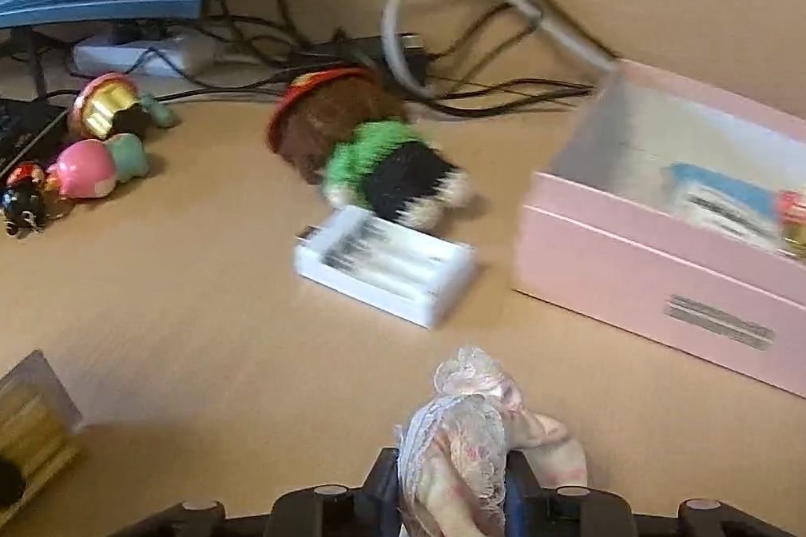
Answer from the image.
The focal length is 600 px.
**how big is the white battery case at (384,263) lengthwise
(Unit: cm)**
roughly 7.9 cm

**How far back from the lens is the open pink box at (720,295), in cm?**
roughly 24.0 cm

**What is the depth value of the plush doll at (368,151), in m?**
roughly 0.306 m

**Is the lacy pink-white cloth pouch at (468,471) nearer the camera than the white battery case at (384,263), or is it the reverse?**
the lacy pink-white cloth pouch

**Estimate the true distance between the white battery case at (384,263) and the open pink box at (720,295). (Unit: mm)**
roughly 154 mm

